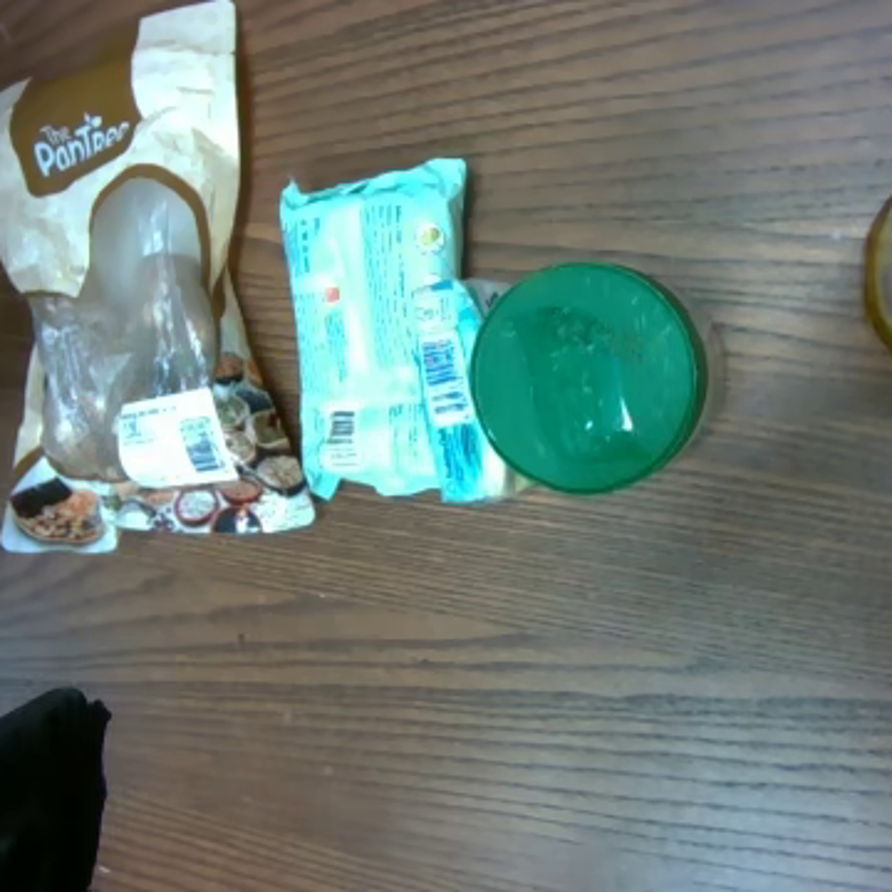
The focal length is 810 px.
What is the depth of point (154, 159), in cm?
32.6
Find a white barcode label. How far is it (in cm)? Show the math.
Location: (167, 444)
Edge pixels: (168, 394), (187, 486)
Size in pixels = sqrt((187 - 168)**2 + (486 - 394)**2) = 94 px
True size ~ 4.0 cm
Distance from the camera = focal length * true size / size in pixels = 810 * 4.0 / 94 = 34.5 cm
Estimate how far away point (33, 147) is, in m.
0.350
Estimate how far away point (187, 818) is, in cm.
39.7
